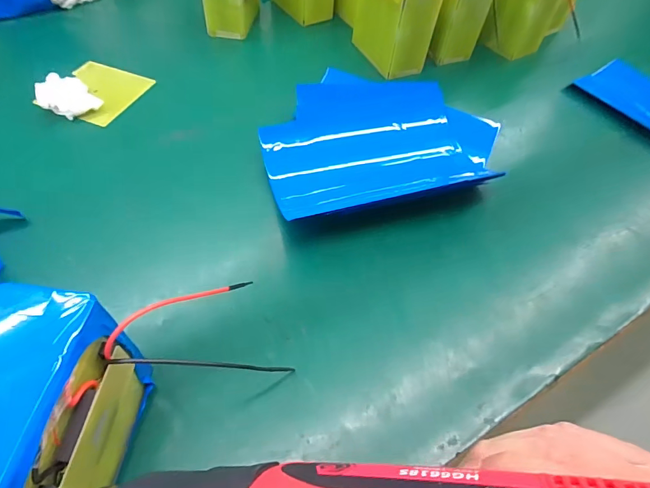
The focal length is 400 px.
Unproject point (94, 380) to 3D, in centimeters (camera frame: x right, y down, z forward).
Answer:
(-16.1, 9.5, 26.9)

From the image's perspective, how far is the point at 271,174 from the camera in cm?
53.0

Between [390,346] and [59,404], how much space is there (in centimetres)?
29.7

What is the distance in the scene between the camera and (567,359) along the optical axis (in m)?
0.420

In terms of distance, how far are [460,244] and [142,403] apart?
1.277 ft

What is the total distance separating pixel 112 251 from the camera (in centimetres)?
48.0

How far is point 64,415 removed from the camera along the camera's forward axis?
241mm

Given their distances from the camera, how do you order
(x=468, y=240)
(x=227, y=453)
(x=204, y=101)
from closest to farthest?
1. (x=227, y=453)
2. (x=468, y=240)
3. (x=204, y=101)

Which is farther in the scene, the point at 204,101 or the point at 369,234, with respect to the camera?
the point at 204,101

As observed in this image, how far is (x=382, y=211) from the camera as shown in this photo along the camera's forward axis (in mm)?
528

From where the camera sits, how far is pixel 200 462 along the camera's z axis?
34.0 centimetres

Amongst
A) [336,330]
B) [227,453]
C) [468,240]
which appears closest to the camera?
[227,453]

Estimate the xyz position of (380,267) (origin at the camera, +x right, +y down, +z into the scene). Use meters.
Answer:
(0.065, 0.029, 0.481)

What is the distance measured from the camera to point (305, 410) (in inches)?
14.56

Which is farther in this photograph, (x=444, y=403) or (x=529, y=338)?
(x=529, y=338)

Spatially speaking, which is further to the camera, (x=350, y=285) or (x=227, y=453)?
(x=350, y=285)

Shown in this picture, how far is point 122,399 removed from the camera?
0.297 metres

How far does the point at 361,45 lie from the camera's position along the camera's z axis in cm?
74.1

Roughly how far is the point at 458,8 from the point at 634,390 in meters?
1.454

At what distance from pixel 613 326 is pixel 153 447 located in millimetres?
478

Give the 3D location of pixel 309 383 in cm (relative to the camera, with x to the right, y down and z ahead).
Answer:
(-1.6, 13.5, 38.3)

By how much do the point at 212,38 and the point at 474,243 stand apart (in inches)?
24.69
